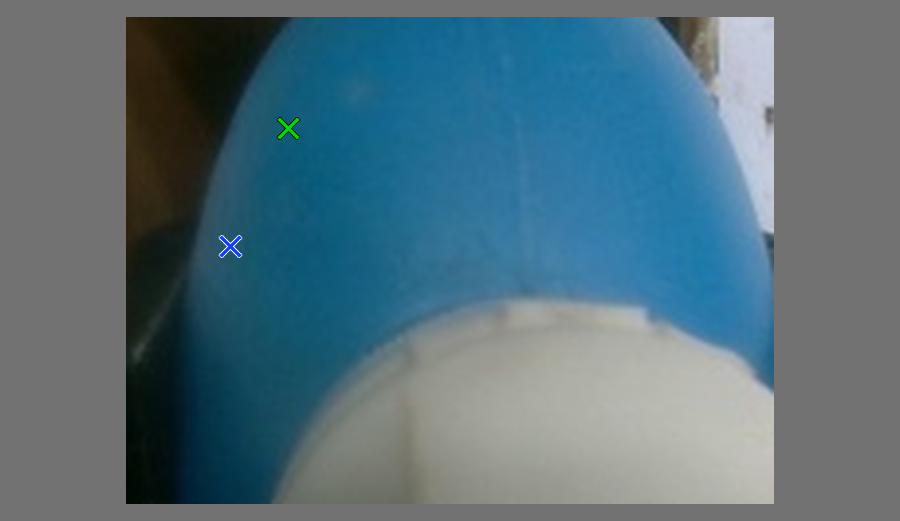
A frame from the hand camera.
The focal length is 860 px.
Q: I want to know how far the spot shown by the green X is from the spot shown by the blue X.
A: 0.5 in.
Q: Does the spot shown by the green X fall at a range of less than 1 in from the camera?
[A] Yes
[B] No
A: [B]
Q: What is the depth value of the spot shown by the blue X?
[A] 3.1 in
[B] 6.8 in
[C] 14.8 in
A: [A]
